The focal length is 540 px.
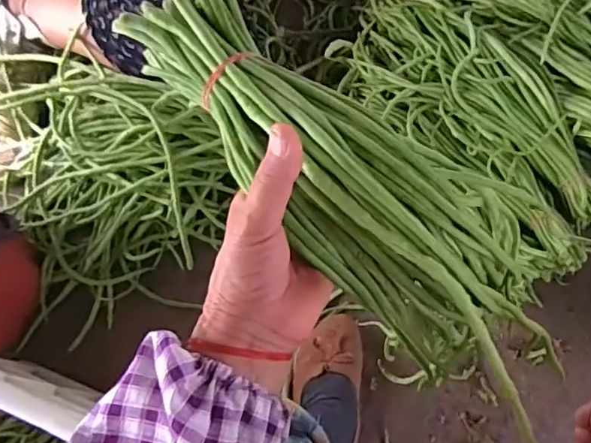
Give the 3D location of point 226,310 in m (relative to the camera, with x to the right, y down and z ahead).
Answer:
(-0.034, 0.047, 0.295)

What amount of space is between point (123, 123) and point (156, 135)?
0.06 metres

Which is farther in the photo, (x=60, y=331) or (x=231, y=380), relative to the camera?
(x=60, y=331)

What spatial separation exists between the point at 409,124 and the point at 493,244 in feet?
1.56

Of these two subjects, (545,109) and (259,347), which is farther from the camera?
(545,109)

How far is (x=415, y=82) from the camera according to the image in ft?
2.53

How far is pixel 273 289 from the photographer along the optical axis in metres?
0.30

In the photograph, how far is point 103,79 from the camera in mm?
824

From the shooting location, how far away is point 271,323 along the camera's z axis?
29.8cm

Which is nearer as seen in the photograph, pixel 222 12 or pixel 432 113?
pixel 222 12

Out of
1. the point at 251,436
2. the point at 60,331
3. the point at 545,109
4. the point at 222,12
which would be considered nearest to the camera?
the point at 251,436

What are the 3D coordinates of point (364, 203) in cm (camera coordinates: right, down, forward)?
(4.0, -1.0, 30.1)

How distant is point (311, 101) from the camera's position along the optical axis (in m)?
0.31

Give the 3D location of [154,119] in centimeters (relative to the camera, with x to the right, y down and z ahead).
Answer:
(-18.3, -13.7, 78.2)

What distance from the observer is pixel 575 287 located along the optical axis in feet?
2.43

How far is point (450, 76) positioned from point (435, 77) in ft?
0.08

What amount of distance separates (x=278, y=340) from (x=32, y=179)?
2.335ft

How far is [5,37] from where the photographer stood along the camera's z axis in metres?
0.90

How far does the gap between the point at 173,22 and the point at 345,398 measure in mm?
490

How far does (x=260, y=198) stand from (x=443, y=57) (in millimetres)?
557

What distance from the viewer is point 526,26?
2.502ft

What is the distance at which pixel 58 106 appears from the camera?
0.86 metres

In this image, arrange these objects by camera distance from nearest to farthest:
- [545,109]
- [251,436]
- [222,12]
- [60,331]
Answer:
[251,436]
[222,12]
[545,109]
[60,331]
